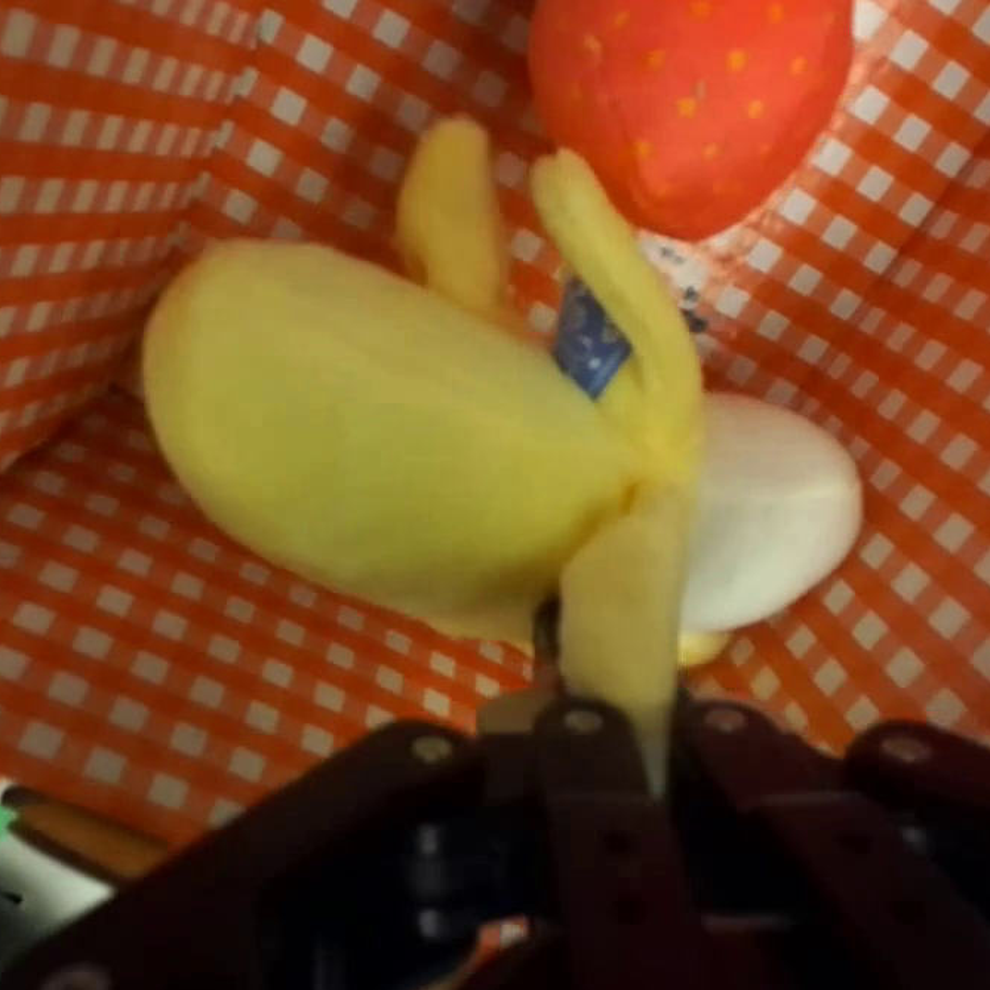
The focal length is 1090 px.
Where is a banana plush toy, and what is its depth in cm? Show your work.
Position in the image: (384, 439)
Opposite edges: (371, 601), (577, 158)
Apparent span = √((577 - 371)² + (601 - 158)²) = 489 px
True span ≈ 7.2 cm
Depth = focal length × true span / apparent span = 1090 × 7.2 / 489 = 16.0 cm
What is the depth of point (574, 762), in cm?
11.9
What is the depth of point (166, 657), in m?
0.190
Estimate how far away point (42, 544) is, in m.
0.196
